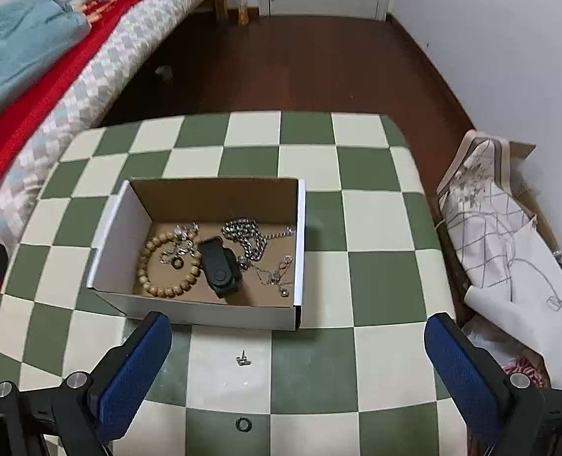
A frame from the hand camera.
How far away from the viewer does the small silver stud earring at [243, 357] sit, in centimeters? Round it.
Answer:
25
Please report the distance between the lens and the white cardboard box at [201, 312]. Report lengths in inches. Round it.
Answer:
9
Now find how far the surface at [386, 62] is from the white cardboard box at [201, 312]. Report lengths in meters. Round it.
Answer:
1.66
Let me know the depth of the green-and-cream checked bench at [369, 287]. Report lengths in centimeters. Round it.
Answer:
29
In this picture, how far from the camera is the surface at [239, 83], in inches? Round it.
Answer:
51
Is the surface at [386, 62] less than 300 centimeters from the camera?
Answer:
Yes.
